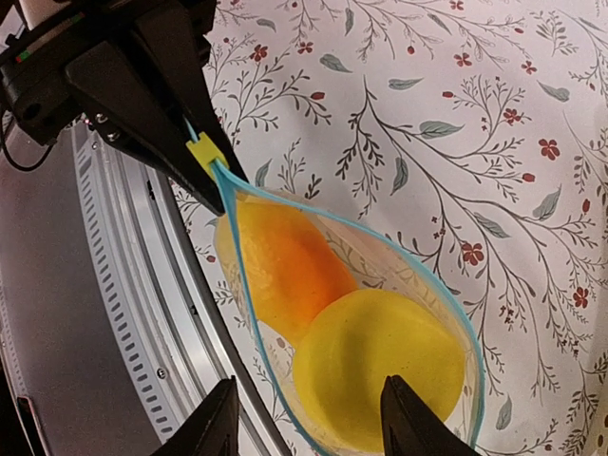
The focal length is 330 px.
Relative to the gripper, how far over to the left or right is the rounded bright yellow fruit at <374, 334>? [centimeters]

Measured left/right from the fingertips, the rounded bright yellow fruit at <374, 334> sits 2.6 centimeters to the right.

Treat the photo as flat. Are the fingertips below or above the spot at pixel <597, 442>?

The fingertips appear above the spot at pixel <597, 442> in the photo.

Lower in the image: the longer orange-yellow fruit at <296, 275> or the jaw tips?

The jaw tips are lower in the image.

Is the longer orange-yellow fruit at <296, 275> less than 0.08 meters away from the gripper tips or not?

yes

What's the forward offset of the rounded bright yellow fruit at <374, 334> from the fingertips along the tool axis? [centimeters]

Only counting the approach direction, the rounded bright yellow fruit at <374, 334> is forward of the fingertip plane by 2.7 centimeters.

